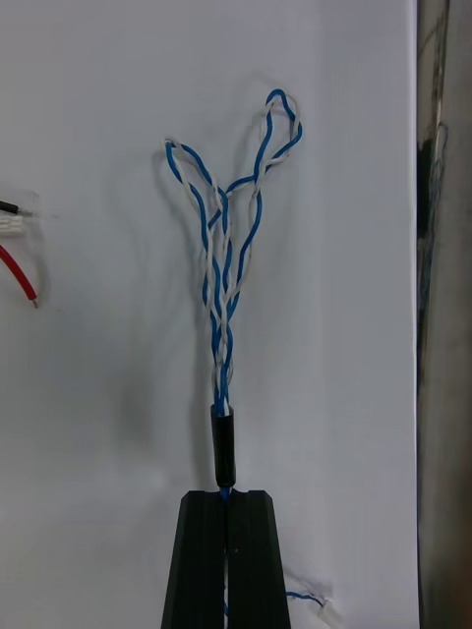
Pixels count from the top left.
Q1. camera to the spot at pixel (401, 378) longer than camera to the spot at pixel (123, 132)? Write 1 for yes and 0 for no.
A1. 1

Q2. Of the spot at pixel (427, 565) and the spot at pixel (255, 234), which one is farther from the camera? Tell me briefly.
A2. Farther: the spot at pixel (427, 565)

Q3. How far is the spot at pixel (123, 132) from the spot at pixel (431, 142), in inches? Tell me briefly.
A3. approx 3.1 in

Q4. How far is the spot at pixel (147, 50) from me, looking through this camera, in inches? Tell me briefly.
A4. It's 3.4 in away.

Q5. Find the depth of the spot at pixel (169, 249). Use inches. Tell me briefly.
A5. Somewhere near 3.9 in.

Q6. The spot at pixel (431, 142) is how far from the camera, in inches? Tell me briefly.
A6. About 4.0 in from the camera.

